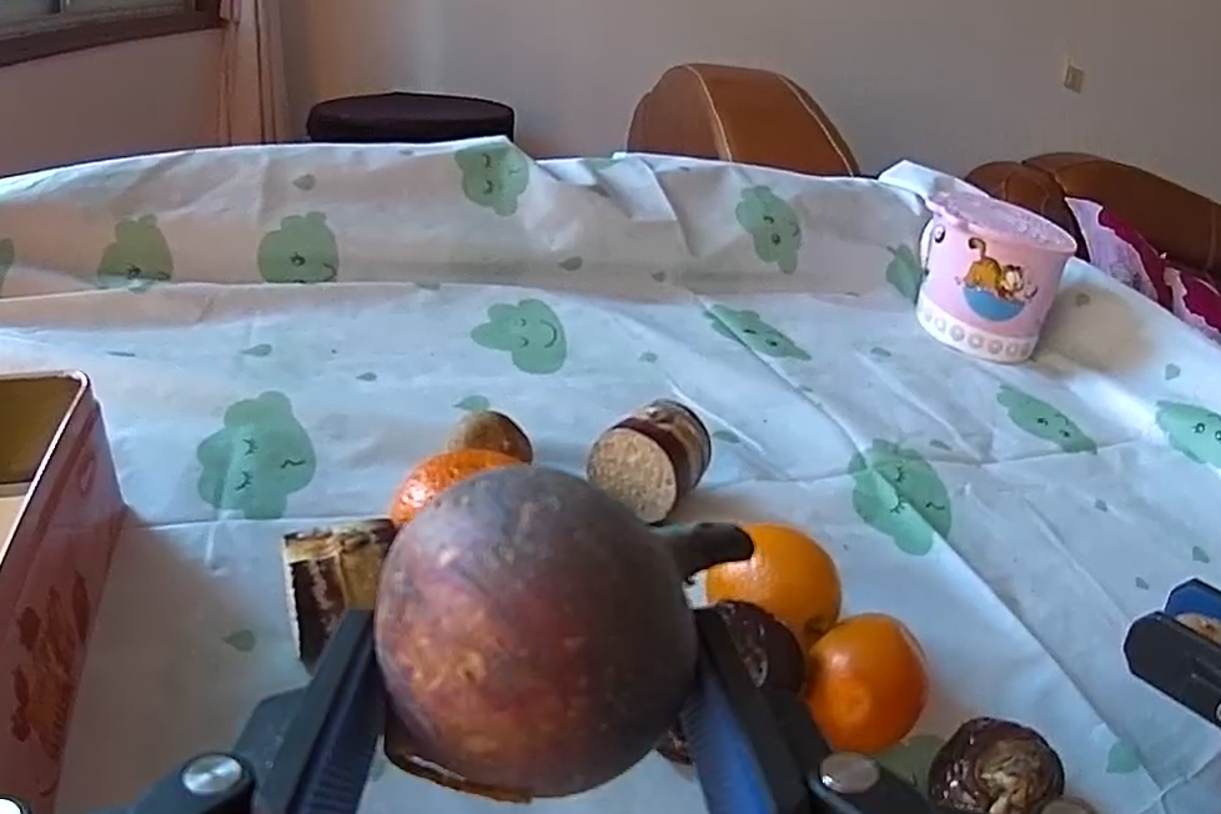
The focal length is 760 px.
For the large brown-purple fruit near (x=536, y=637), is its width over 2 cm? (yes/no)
yes
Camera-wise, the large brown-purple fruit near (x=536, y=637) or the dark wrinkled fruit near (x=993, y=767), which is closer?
The large brown-purple fruit is the nearer one.
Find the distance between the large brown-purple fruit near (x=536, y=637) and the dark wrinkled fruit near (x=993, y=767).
approx 13.2 cm
